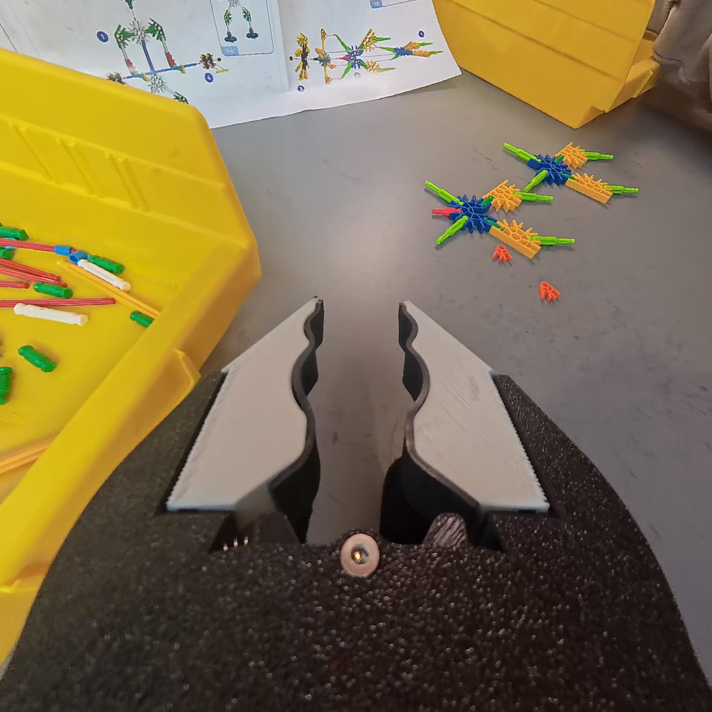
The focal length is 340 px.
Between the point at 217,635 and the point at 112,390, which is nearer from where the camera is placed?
the point at 217,635

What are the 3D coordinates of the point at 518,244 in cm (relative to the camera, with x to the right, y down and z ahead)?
(12.0, -8.2, 24.1)

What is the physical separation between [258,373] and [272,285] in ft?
0.42

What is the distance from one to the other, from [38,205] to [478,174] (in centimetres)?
30.8

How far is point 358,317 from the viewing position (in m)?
0.21

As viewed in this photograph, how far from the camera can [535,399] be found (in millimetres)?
189

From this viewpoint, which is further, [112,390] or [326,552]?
[112,390]

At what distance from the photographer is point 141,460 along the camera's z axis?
0.07 m

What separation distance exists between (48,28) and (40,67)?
0.634 ft

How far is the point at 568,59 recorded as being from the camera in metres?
0.30

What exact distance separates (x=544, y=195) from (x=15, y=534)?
356mm

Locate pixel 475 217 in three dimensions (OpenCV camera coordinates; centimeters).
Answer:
(9.3, -10.7, 25.3)

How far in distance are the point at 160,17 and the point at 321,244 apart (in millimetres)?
223

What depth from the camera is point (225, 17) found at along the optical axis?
0.887 feet

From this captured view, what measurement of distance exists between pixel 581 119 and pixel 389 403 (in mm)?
369

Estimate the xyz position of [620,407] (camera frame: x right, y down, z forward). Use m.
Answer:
(0.151, 0.029, 0.190)

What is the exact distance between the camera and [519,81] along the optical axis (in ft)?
1.14

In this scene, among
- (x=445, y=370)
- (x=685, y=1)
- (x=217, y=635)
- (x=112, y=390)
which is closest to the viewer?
(x=217, y=635)

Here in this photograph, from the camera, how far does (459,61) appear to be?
15.01 inches

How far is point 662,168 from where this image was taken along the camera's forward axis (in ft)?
1.03

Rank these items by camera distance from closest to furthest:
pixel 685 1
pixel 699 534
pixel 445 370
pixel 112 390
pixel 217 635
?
pixel 217 635, pixel 445 370, pixel 112 390, pixel 699 534, pixel 685 1

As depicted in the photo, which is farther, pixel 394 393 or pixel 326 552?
pixel 394 393

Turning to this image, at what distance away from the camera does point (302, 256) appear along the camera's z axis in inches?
8.91
